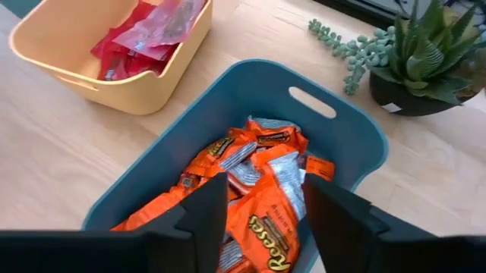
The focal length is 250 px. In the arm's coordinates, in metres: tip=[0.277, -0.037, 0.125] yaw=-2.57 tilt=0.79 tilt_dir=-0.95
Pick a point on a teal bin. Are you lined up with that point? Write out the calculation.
Teal bin: at (248, 92)
Spot straight below the gripper: (263, 211)
Gap right in the image ~ -0.011 m
Gap up in the image ~ 0.109 m
Image right, in the arm's axes = (cos(yaw), sin(yaw)) = (cos(-2.57), sin(-2.57)) = (-0.841, -0.541)
Image up, in the arm's axes = (-sin(yaw), cos(yaw)) = (0.541, -0.841)
Move = gap right * image right + gap up * image up = -0.011 * (-0.841, -0.541) + 0.109 * (0.541, -0.841) = (0.068, -0.086) m
New position = tip + move = (0.277, -0.037) + (0.068, -0.086) = (0.345, -0.123) m
Length of the move = sqrt(0.068**2 + (-0.086)**2) = 0.110 m
Lined up (within 0.02 m)? 0.110 >= 0.02, so no
